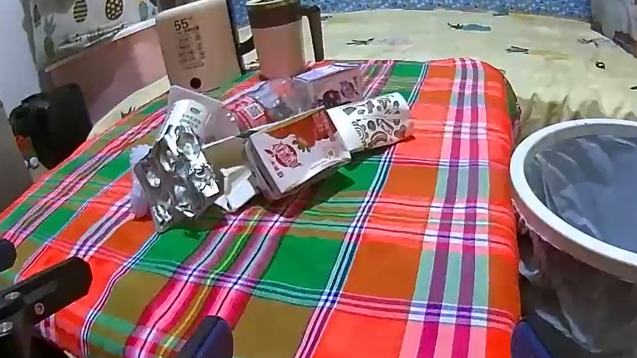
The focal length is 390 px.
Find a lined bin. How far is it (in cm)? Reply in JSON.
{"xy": [636, 204], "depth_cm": 35.6}
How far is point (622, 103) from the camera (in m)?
0.633
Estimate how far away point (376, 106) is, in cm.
35.0
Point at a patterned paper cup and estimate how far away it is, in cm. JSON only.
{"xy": [372, 119], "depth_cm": 34.7}
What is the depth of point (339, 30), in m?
1.258
